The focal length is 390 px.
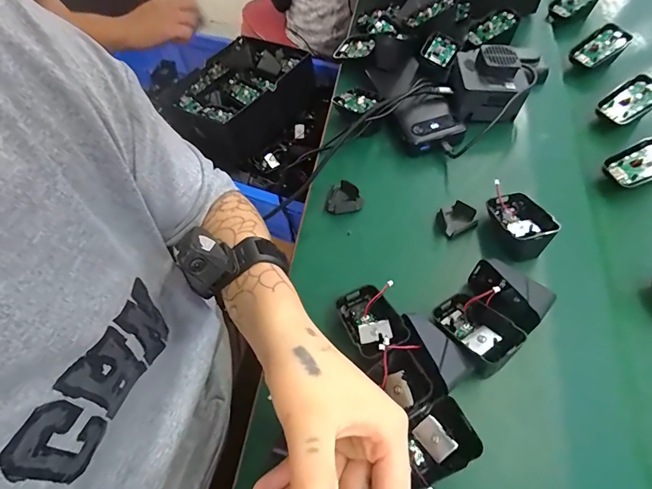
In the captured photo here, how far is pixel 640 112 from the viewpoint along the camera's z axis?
45.5 centimetres

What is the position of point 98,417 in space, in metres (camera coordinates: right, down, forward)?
(-0.149, 0.113, 0.253)

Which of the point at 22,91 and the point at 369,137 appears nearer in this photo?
the point at 22,91

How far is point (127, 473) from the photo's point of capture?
11.97 inches

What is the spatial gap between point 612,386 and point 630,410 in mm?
21

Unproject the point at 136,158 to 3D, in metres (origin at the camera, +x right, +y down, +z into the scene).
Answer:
(-0.133, -0.060, 0.272)

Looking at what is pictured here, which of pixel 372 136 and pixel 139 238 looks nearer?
pixel 139 238

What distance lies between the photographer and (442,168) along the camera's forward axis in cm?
45.3

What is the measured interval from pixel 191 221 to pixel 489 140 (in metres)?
0.362

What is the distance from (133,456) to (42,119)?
0.259 meters

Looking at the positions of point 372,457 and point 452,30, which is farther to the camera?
point 452,30

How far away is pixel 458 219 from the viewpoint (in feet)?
1.350

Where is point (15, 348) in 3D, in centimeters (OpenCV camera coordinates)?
(-15.1, 5.1, 18.8)

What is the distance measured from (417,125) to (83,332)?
38.7 cm

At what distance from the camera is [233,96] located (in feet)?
2.308

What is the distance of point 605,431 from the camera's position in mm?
334

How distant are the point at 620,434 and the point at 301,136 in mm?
660

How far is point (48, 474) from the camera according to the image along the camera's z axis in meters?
0.222

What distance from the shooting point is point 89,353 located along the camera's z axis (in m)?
0.233

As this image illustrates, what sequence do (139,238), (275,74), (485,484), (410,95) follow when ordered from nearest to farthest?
(139,238)
(485,484)
(410,95)
(275,74)

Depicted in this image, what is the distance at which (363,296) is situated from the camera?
35.9cm

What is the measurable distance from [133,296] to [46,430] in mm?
90

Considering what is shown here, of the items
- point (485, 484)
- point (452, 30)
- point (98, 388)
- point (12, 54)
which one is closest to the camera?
point (12, 54)
